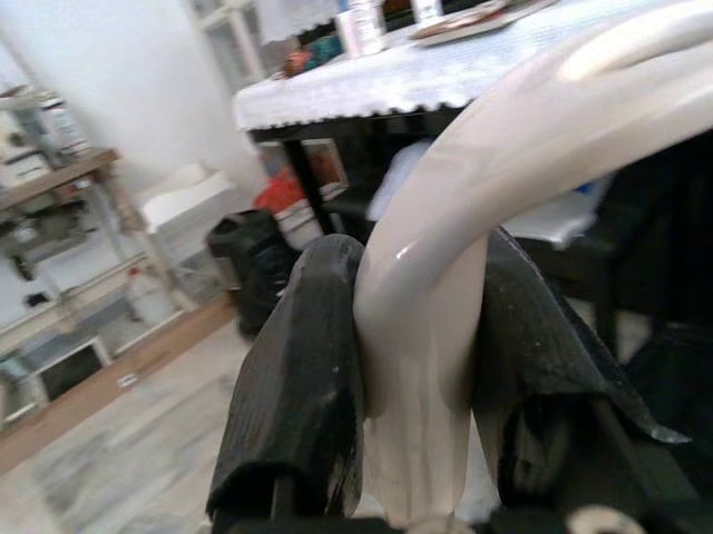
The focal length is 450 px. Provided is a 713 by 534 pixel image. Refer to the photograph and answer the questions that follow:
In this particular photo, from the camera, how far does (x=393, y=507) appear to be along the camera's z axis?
0.093 meters

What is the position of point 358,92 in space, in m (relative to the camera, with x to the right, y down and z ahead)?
(0.001, -0.343, 0.921)

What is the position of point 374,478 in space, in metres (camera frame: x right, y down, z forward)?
(0.003, 0.044, 0.090)

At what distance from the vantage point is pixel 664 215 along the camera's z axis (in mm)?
790

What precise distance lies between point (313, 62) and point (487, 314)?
1.174 meters

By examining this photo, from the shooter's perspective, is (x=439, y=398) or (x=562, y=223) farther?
(x=562, y=223)

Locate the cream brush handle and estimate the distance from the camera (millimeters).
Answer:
(423, 335), 64 millimeters

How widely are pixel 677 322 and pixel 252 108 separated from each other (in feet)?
3.694

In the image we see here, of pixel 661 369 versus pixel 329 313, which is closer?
pixel 329 313

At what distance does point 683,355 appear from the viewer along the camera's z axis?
2.598 feet

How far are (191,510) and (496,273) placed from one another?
3.848 ft

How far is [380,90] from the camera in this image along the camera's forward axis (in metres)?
0.875

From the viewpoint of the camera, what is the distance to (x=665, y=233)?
81.7 cm

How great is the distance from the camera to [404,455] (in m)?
0.082

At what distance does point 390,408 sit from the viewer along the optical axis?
0.245 feet

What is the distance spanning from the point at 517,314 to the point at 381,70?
873 millimetres

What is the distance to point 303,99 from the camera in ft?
3.502

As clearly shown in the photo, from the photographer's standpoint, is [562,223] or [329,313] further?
[562,223]
